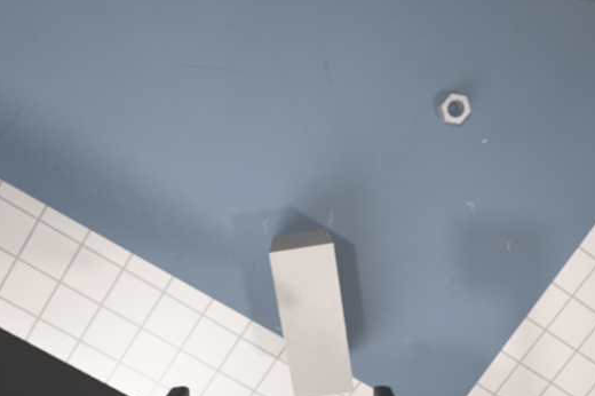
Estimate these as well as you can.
left-right and up-down from the gripper axis to the nut at (461,104): Right 84mm / up 101mm.
the block at (311,314) in-plane fingertip correction: Right 10mm / up 7mm.
Image vertical correction to aim the fingers at pixel (304,279): Up.
